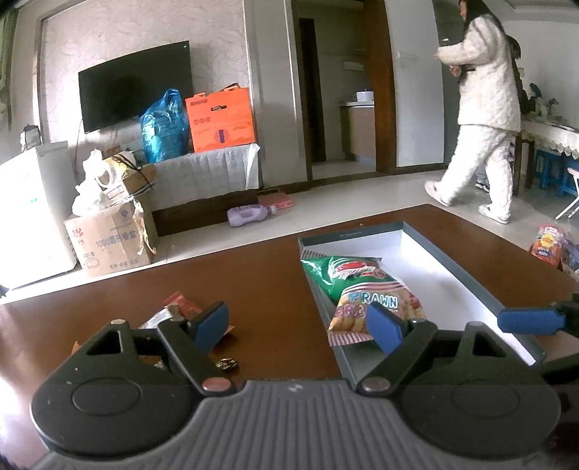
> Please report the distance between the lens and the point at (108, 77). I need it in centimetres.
144.5 centimetres.
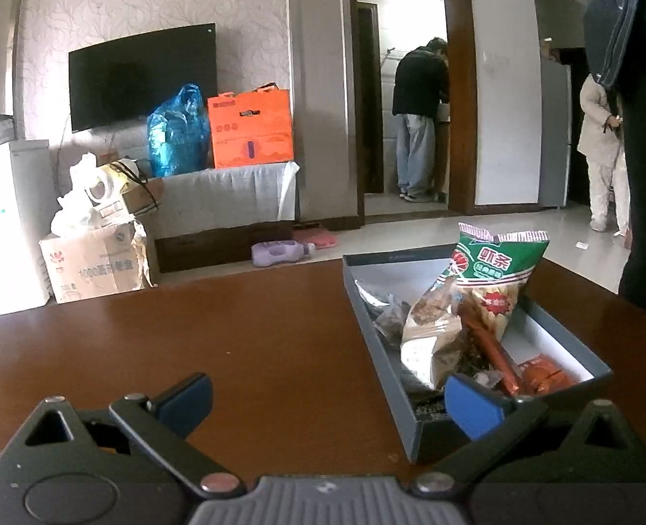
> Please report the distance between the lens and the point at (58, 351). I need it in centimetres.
36.4 centimetres.
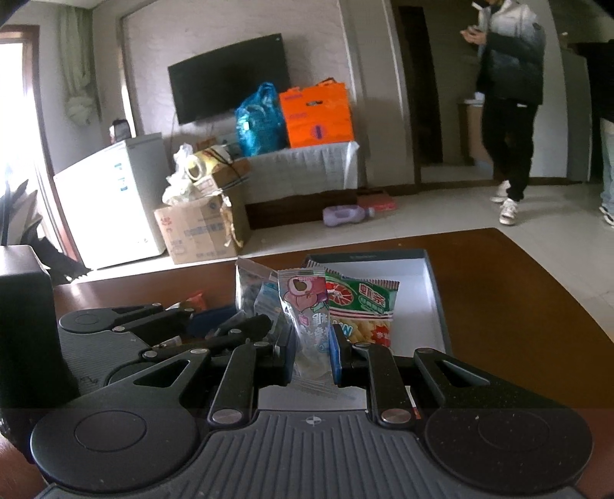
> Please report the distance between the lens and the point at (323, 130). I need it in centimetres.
172.3 centimetres.
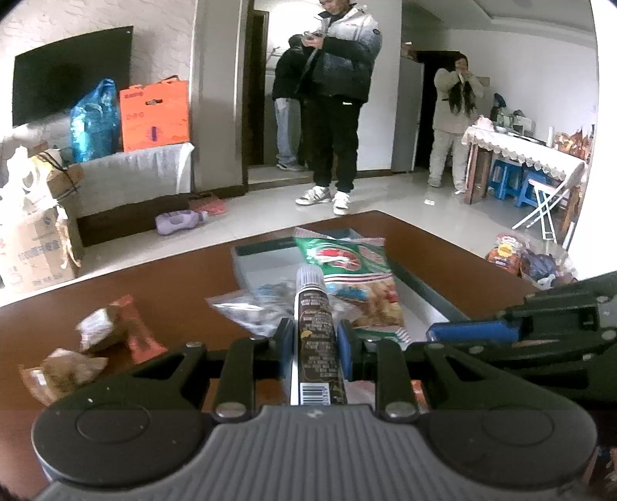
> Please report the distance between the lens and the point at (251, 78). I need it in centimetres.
321.1 centimetres.
